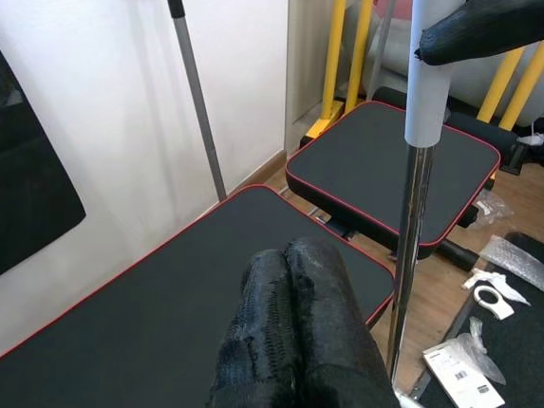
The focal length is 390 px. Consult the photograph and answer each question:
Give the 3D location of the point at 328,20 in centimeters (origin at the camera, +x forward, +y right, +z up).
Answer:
(137.5, 20.8, 67.1)

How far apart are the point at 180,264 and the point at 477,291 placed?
2.784ft

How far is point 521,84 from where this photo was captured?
116.9 cm

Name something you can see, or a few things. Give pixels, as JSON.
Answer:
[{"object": "pole", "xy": [413, 243]}]

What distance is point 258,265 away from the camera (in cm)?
8.8

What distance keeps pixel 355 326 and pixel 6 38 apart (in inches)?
26.56

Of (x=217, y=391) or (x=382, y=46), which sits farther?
(x=382, y=46)

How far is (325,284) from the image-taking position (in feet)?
0.244

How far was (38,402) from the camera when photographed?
41.6cm

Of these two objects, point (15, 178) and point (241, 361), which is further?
point (15, 178)

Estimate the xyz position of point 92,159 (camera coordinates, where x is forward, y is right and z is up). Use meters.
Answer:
(0.747, -0.356, 0.087)

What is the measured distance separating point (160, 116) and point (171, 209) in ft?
0.887

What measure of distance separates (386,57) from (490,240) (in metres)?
0.655

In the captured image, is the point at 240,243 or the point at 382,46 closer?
the point at 240,243

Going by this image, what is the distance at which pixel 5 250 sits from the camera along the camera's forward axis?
616 millimetres

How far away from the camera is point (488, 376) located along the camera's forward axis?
2.869 feet

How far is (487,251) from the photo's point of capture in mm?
1116

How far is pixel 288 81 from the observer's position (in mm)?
1153
